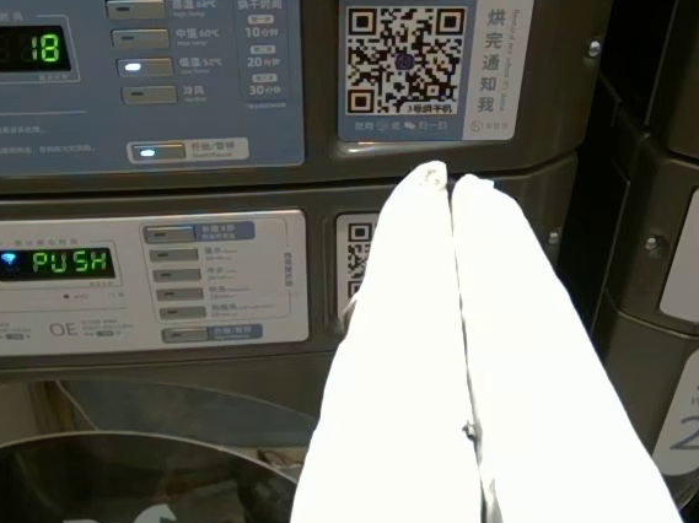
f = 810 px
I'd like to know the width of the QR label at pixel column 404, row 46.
About 2.4 inches.

